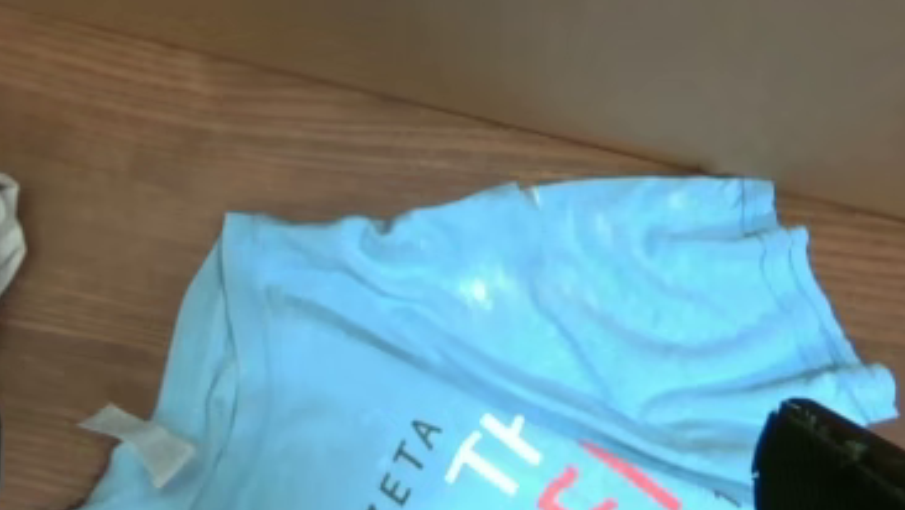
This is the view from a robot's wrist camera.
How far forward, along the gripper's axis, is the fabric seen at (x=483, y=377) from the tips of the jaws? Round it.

Close to 24 centimetres.

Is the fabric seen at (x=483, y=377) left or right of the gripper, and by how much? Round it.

It comes to 5 centimetres to the right.

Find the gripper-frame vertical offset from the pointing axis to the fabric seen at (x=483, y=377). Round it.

It's 21 centimetres down.

